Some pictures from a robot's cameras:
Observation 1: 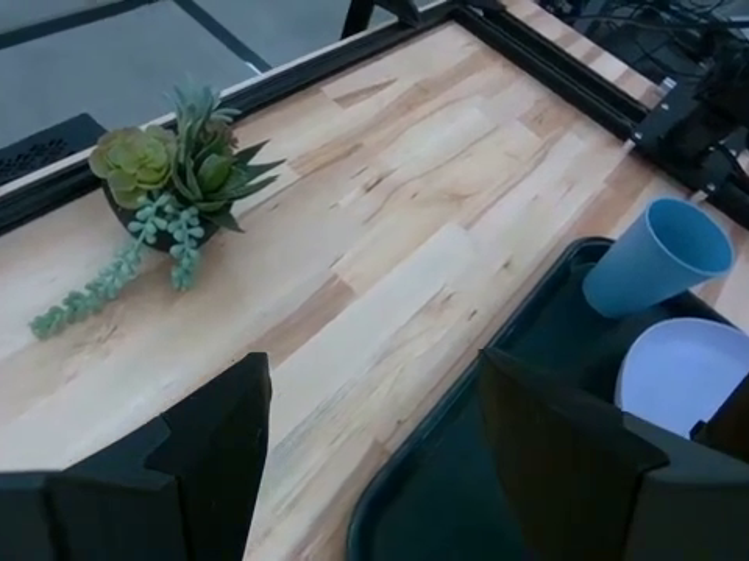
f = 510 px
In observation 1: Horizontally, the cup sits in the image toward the right.
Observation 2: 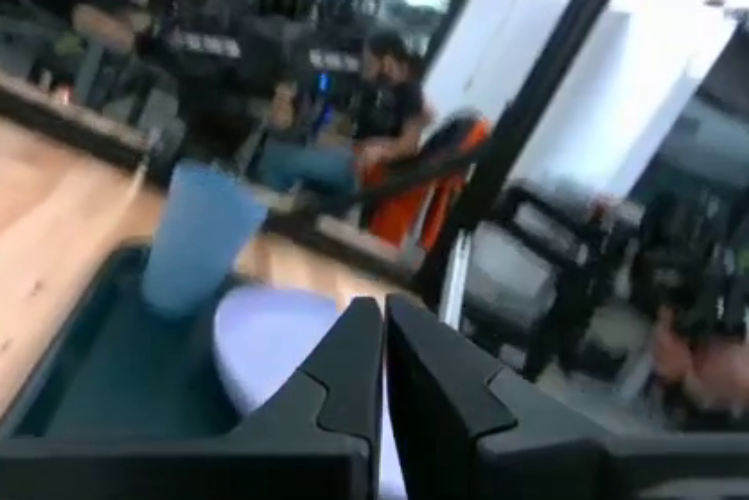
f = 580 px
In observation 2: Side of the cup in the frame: left.
